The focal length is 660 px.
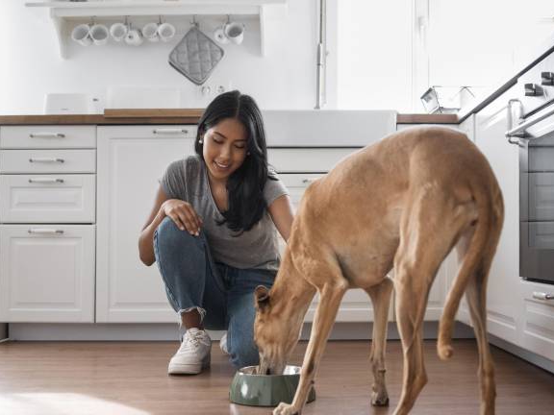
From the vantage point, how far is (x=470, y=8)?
3.75 m

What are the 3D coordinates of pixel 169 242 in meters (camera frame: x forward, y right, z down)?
(2.13, -0.35, 0.11)

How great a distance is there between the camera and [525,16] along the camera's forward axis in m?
3.46

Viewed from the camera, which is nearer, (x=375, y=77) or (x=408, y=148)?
(x=408, y=148)

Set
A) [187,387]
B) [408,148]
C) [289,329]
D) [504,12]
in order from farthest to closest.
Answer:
1. [504,12]
2. [187,387]
3. [289,329]
4. [408,148]

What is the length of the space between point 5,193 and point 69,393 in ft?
4.71

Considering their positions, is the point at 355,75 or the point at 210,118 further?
the point at 355,75

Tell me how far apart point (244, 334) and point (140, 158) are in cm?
122

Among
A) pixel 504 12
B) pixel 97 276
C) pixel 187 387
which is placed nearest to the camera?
pixel 187 387

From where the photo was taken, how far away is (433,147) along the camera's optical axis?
1.18 metres

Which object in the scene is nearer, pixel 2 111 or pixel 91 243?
pixel 91 243

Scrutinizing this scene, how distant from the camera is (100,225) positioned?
9.89ft

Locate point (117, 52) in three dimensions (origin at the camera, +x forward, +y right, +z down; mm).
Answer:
(3931, -949, -927)

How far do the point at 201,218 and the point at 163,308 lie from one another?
917mm

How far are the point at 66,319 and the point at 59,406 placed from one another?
1340 mm

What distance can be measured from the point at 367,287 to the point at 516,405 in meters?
0.55

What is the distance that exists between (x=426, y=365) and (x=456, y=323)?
2.60 feet

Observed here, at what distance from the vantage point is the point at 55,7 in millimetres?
3771

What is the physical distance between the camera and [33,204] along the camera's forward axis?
3018 millimetres

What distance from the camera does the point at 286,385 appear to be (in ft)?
5.31

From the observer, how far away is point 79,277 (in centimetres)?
300

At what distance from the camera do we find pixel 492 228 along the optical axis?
1120 millimetres

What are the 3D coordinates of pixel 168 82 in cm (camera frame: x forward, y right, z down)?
(391, -64, -75)
